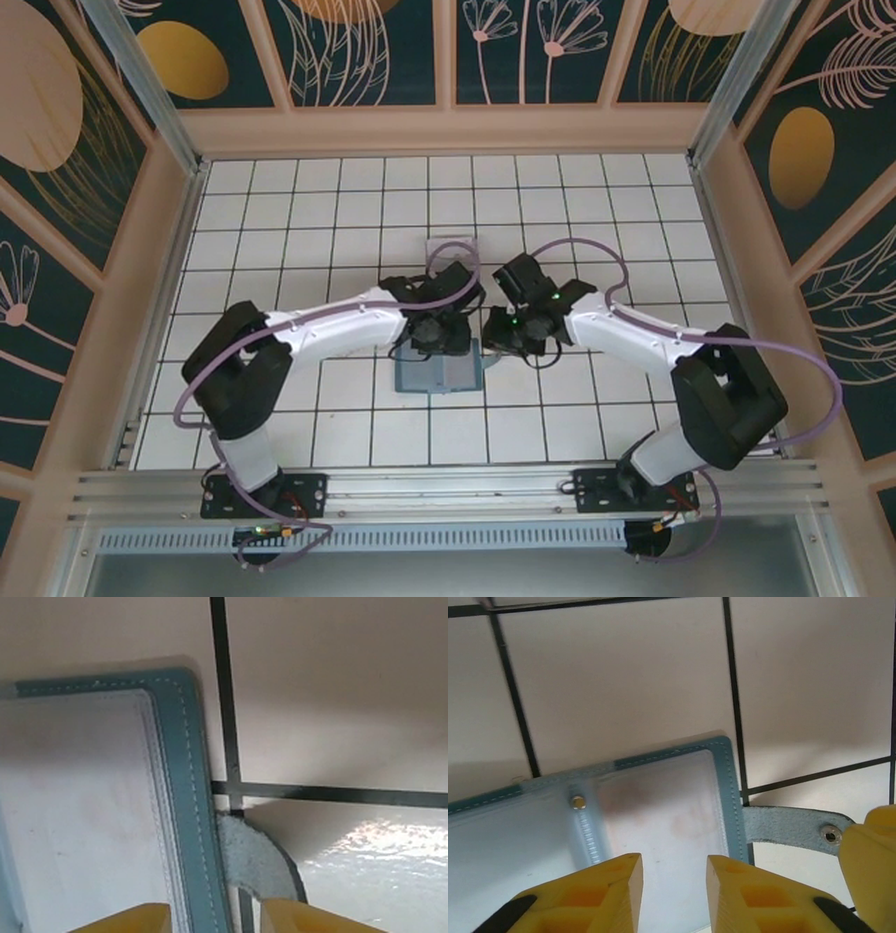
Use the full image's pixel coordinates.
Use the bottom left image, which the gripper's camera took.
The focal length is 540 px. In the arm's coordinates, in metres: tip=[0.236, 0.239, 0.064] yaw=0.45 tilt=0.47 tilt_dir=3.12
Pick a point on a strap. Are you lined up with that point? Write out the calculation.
Strap: at (256, 869)
Where the gripper would land: (299, 814)
Offset right in the picture ~ -0.011 m
Offset up in the picture ~ -0.018 m
Picture right, in the arm's axes = (cos(yaw), sin(yaw)) = (cos(0.45), sin(0.45)) = (0.900, 0.435)
Picture up, in the arm's axes = (-sin(yaw), cos(yaw)) = (-0.435, 0.900)
Move = offset right * picture right + offset up * picture up = -0.011 * (0.900, 0.435) + (-0.018) * (-0.435, 0.900) = (-0.002, -0.021) m
Target = tip + move = (0.236, 0.239) + (-0.002, -0.021) = (0.234, 0.218) m
Length of the move = sqrt((-0.002)**2 + (-0.021)**2) = 0.021 m
Lined up (within 0.02 m)? 0.021 >= 0.02, so no
